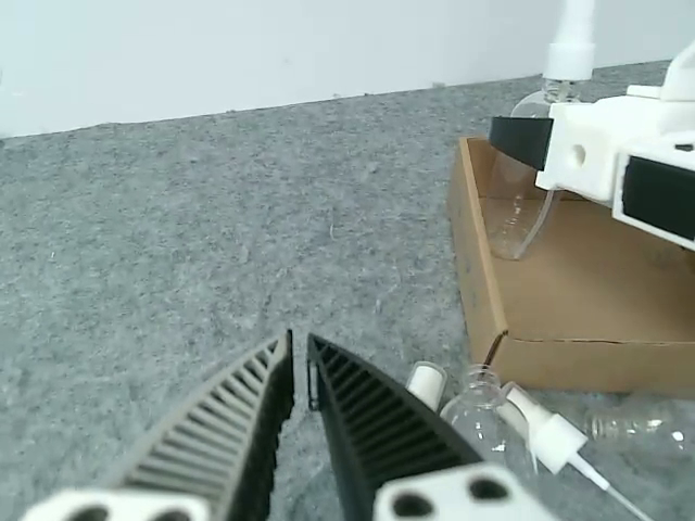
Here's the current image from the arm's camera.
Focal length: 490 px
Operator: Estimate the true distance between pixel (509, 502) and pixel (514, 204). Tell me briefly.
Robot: The actual distance between pixel (509, 502) and pixel (514, 204) is close to 26.4 centimetres.
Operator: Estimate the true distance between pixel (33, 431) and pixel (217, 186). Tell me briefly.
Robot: The actual distance between pixel (33, 431) and pixel (217, 186) is close to 18.1 centimetres.
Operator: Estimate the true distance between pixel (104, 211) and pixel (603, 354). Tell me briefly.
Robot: The actual distance between pixel (104, 211) and pixel (603, 354) is close to 30.0 centimetres.
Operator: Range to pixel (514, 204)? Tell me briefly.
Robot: In this image, the depth of pixel (514, 204) is roughly 31.2 centimetres.
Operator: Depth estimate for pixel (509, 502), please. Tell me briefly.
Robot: In this image, the depth of pixel (509, 502) is roughly 7.3 centimetres.
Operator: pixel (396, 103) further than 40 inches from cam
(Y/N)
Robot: N
